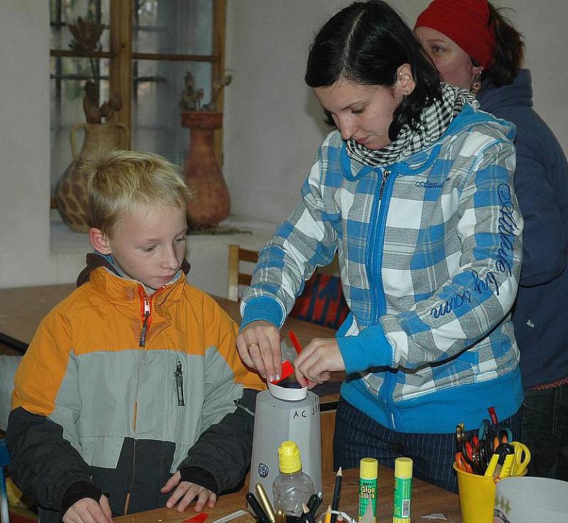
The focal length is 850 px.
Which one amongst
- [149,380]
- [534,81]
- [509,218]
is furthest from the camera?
[534,81]

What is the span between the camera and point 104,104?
340 cm

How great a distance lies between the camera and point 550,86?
2723mm

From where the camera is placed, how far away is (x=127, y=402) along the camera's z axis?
5.02 feet

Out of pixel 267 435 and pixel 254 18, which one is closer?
pixel 267 435

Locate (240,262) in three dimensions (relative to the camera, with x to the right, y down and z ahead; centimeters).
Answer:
(-18, 0, 354)

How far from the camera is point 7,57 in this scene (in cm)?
296

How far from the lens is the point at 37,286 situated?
3125 mm

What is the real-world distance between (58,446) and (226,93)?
270cm

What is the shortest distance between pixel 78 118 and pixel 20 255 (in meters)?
0.78

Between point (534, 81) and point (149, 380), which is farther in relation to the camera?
point (534, 81)

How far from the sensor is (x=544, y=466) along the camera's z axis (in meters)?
1.90

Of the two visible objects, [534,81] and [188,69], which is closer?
[534,81]

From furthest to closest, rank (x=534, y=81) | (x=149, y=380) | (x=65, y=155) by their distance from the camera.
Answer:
(x=65, y=155)
(x=534, y=81)
(x=149, y=380)

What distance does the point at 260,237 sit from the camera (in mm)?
3494

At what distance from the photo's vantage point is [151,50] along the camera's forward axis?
371cm

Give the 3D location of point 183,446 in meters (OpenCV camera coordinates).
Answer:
(-0.18, 0.34, 1.56)

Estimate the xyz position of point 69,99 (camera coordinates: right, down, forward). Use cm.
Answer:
(-90, -68, 357)

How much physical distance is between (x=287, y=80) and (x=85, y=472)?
239 centimetres

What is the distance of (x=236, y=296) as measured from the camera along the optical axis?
10.7 feet

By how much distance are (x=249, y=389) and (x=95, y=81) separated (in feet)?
7.67

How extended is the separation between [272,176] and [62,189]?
0.90 m

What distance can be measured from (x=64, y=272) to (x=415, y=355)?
223 centimetres
